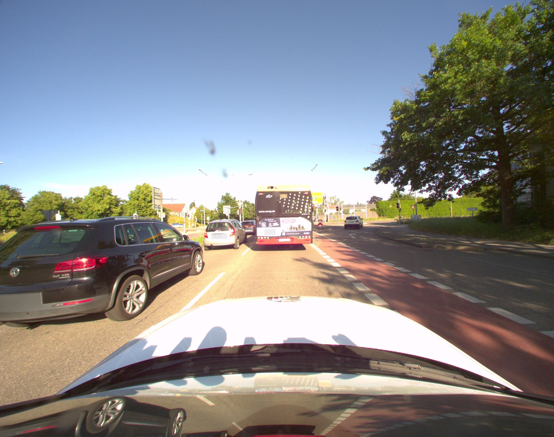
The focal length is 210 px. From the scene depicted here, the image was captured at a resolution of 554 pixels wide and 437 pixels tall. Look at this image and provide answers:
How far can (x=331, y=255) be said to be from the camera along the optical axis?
321 inches

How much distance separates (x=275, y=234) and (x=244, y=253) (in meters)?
1.59

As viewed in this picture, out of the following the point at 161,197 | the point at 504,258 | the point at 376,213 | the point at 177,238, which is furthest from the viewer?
the point at 376,213

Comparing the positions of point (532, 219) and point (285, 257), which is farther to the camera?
point (532, 219)

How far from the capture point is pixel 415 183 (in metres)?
17.3

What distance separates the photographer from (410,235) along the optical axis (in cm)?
1418

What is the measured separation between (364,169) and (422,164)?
4719 millimetres

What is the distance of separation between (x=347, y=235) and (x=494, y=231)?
8.34 metres

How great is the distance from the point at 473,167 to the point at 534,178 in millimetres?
8345

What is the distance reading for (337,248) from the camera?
10.1 m

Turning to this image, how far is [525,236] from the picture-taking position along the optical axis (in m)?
9.80

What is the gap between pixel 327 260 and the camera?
734 centimetres

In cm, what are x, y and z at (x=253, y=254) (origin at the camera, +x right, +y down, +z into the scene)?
(-118, 158, 895)

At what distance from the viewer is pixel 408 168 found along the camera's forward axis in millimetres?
14667

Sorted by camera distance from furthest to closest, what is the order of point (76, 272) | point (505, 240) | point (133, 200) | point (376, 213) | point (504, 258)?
point (376, 213) → point (133, 200) → point (505, 240) → point (504, 258) → point (76, 272)

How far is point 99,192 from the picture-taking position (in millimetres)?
54728

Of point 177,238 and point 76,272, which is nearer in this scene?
point 76,272

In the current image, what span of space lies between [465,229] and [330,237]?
27.0 feet

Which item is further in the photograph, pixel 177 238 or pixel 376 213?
pixel 376 213

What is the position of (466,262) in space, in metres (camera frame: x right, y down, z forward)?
(6.11, 1.47, 6.82)

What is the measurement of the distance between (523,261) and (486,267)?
1.46 m

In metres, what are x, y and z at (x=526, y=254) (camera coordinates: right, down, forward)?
(8.63, 1.30, 7.27)

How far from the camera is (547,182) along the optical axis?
1453 centimetres
